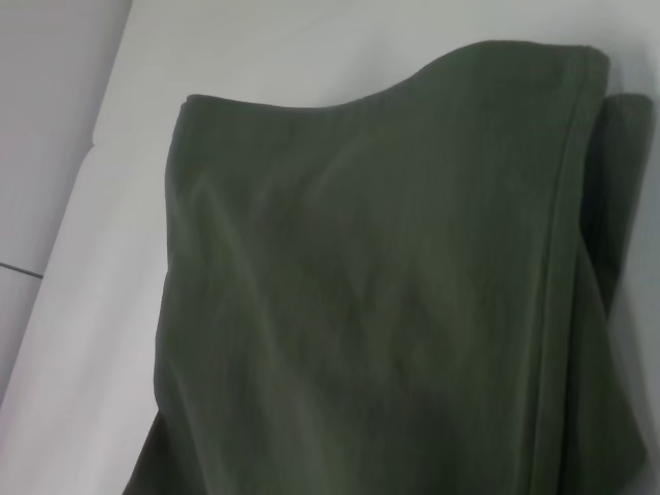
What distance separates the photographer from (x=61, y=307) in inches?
24.96

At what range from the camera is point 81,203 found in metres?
0.69

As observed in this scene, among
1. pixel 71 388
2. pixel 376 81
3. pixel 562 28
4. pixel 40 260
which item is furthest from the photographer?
pixel 40 260

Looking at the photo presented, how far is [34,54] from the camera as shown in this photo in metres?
0.74

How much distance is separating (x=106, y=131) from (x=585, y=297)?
0.63 metres

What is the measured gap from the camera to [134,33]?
75.7cm

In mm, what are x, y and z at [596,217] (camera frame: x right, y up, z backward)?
(94, 12, -226)

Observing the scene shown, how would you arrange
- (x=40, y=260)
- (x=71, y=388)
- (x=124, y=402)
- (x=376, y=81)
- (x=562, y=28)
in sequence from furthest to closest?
(x=40, y=260), (x=71, y=388), (x=124, y=402), (x=376, y=81), (x=562, y=28)

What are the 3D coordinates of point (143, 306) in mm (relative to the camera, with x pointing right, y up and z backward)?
(-151, -44, -492)

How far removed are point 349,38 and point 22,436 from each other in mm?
482

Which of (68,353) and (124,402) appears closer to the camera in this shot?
(124,402)

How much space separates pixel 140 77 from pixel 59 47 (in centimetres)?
15.8

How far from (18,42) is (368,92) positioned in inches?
22.01

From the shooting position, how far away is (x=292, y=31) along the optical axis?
0.46 m

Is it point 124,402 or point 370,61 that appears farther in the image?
point 124,402

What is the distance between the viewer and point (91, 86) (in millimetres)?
792

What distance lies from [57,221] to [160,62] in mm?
240

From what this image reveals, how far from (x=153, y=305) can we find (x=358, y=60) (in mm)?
241

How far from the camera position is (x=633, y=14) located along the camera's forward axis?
0.808ft

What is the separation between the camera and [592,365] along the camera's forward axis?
0.635 feet

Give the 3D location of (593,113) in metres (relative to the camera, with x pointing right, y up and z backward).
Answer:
(0.095, 0.051, -0.234)

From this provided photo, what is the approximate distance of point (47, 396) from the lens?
581 mm

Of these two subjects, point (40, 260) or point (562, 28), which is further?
point (40, 260)
